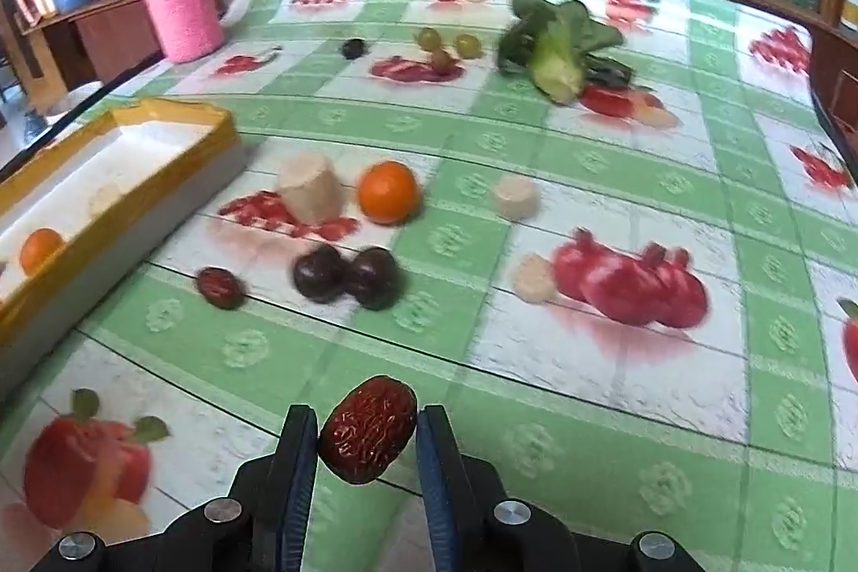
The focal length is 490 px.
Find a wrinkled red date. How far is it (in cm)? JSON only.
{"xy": [367, 428], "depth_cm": 11.6}
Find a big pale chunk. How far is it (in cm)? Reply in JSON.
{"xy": [314, 190], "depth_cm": 25.9}
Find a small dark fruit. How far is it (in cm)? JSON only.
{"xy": [355, 48], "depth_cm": 43.1}
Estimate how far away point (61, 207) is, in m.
0.340
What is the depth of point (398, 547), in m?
0.155
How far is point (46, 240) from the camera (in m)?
0.267
